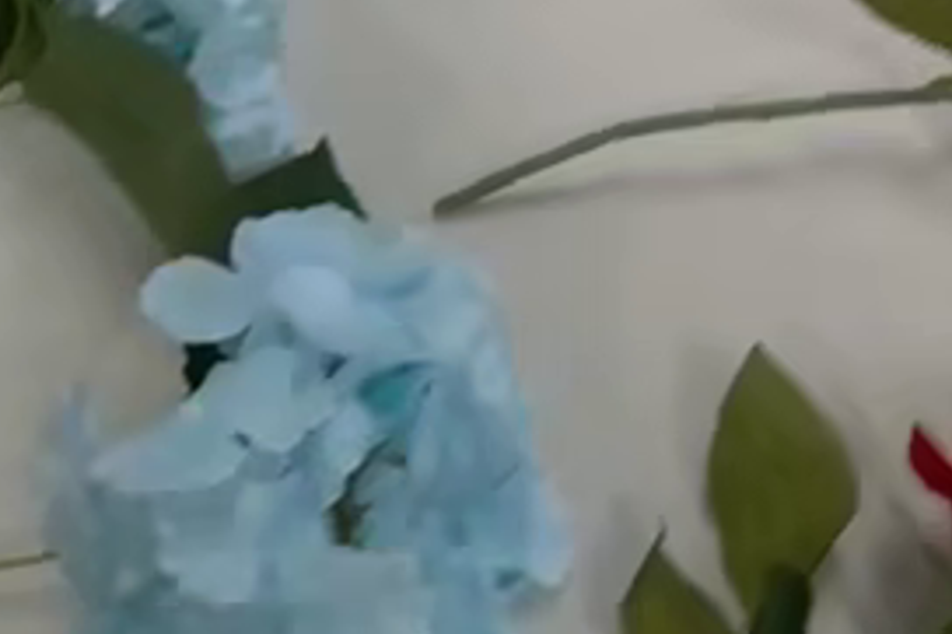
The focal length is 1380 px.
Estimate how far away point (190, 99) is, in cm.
41.4
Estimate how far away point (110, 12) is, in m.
0.43
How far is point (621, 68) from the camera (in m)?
0.48
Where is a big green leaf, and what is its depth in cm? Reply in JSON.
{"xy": [775, 481], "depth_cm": 37.6}
